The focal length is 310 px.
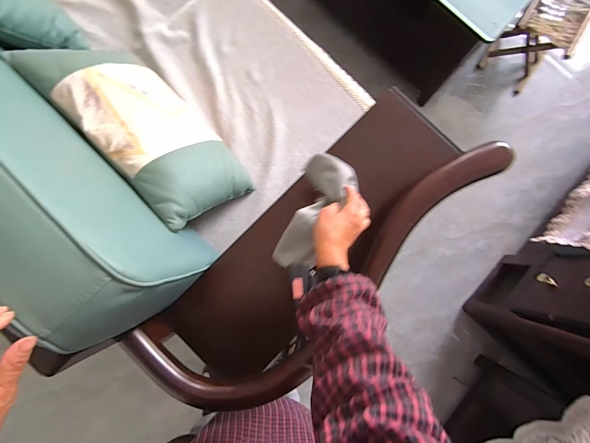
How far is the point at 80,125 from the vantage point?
664 millimetres

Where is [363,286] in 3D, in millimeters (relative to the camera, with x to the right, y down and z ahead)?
(90, 84, 399)

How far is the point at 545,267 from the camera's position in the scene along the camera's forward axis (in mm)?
1009

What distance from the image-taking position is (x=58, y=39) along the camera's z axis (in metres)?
0.804

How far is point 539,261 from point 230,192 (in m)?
1.123

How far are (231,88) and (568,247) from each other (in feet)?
3.866

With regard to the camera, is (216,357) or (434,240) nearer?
(216,357)

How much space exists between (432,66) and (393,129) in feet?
2.071

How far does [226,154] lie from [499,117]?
4.209 feet

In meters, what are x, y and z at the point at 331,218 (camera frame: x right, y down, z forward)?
(0.056, -0.005, 0.466)

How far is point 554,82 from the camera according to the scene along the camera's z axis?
1.331m

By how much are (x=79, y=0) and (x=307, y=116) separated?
0.766 metres

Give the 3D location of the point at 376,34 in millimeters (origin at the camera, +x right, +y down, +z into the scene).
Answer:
(352, -808, 1282)

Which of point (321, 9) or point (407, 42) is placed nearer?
point (407, 42)

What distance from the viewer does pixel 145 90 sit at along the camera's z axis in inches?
29.01

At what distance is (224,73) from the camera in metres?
0.885

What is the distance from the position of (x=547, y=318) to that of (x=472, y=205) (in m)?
0.556

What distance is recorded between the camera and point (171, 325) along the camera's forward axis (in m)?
0.784

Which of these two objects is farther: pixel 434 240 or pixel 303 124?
pixel 434 240

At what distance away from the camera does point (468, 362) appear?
1.224m

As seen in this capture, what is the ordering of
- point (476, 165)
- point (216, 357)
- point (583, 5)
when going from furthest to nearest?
1. point (583, 5)
2. point (216, 357)
3. point (476, 165)

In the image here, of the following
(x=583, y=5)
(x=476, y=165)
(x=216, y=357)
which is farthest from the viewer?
(x=583, y=5)

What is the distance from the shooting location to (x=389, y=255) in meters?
0.578
